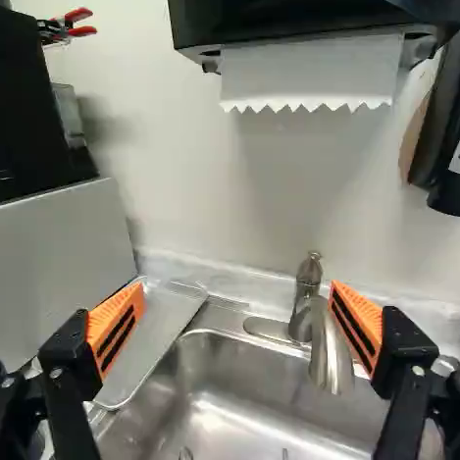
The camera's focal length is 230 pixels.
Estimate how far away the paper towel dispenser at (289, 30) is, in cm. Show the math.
Real span ≈ 26.7 cm
Opposite edges: (173, 30), (457, 30)
Span in pixels = 457 - 173 = 284 px
Distance from the camera = focal length × real span / span in pixels = 230 × 26.7 / 284 = 21.6 cm
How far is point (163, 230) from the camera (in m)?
0.64
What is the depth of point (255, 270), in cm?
57.4
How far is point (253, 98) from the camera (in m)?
0.27
